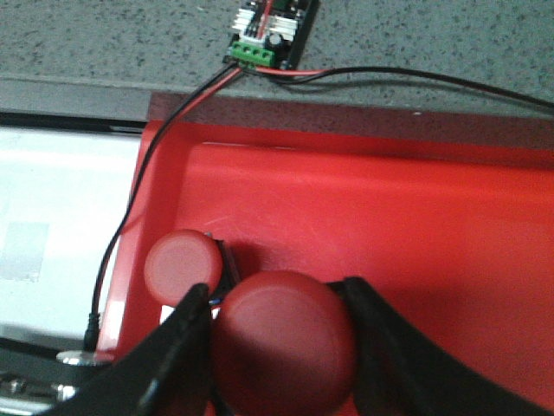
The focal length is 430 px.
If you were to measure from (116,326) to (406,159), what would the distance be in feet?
0.692

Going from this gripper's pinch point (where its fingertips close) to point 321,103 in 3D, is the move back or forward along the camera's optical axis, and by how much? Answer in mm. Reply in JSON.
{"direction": "forward", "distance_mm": 95}

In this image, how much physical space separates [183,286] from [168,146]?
0.364ft

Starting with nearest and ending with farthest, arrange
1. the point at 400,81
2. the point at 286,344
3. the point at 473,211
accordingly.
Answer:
the point at 286,344 < the point at 400,81 < the point at 473,211

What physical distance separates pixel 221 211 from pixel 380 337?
218mm

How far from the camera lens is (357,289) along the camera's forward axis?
105 mm

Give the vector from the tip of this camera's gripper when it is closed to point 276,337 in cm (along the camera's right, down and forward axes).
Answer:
(-0.2, -0.2, -2.4)

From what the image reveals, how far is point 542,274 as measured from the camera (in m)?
0.268

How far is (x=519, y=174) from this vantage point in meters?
0.284

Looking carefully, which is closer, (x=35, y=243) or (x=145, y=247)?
(x=145, y=247)

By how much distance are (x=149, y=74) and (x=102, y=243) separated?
13.4cm

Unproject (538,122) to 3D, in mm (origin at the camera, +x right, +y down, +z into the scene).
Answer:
(128, -36, 207)

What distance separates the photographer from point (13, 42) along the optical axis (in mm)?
232

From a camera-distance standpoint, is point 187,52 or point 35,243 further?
point 35,243

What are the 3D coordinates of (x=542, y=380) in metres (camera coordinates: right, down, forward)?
(0.158, 0.108, 0.252)

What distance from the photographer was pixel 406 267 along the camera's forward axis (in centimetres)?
27.4

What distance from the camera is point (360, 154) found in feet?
0.963

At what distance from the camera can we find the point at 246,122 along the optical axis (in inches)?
9.56

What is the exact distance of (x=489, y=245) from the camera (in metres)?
0.274

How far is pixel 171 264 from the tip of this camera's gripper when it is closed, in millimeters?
108

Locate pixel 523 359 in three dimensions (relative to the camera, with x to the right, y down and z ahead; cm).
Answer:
(14.8, 9.6, 25.6)

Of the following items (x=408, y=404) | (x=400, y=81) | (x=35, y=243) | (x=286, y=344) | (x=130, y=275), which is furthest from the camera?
(x=35, y=243)

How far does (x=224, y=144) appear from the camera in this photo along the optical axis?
0.304 m

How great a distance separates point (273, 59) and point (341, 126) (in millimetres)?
55

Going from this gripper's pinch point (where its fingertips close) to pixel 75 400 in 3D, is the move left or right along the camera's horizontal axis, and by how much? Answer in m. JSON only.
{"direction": "left", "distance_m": 0.033}

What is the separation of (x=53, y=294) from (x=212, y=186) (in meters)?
0.129
